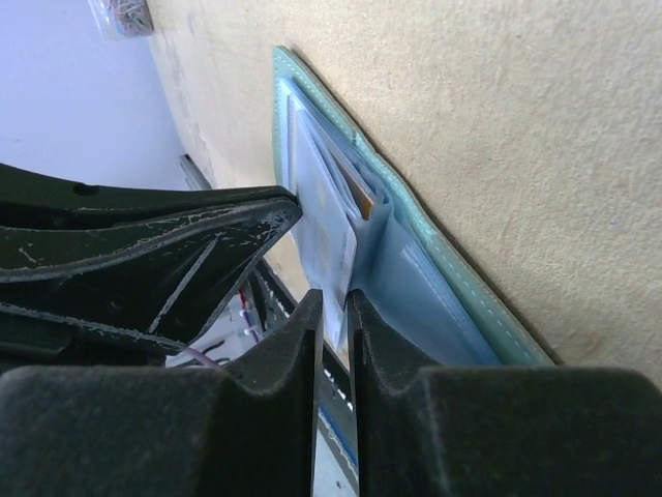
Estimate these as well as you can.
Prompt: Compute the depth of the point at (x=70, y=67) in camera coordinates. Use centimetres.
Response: I'd say 55.7 centimetres.

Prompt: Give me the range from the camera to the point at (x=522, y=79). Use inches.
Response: I'd say 2.9 inches.

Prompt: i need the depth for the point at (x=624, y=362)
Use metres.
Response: It's about 0.075 metres away.

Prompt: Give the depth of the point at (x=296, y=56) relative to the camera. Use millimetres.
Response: Somewhere near 148 millimetres.

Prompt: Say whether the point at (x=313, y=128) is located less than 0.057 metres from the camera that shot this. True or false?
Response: False.

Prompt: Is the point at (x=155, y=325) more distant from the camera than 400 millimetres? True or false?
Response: False.

